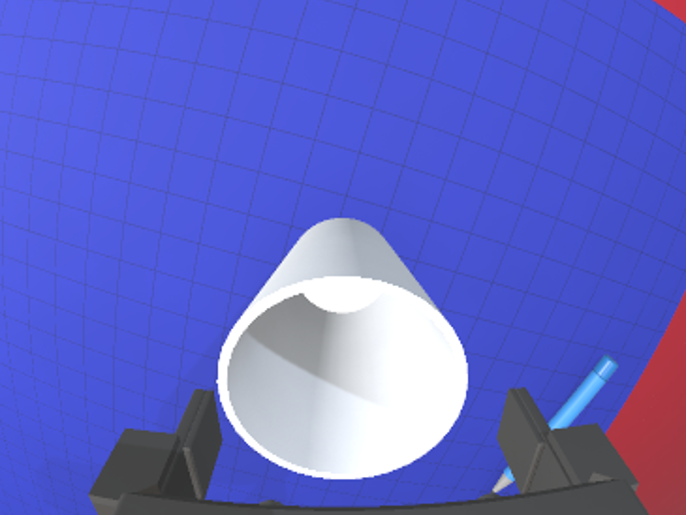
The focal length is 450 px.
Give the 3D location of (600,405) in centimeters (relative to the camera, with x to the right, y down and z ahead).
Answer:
(18.5, 10.6, 27.4)

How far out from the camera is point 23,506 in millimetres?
323

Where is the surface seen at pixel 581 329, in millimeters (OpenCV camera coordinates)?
(151, 46, 253)

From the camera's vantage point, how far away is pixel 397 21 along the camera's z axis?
19.6cm

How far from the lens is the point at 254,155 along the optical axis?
21.8 cm

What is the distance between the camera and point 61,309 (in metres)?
0.25

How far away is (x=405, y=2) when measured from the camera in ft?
0.63

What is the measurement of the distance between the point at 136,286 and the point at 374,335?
0.14 meters

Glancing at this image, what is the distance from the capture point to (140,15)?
192mm

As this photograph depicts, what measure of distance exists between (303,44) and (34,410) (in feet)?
1.06

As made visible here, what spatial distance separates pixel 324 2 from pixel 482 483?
0.33 m

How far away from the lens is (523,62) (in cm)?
20.2

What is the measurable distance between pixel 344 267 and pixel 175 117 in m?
0.14

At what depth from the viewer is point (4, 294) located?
24.4cm
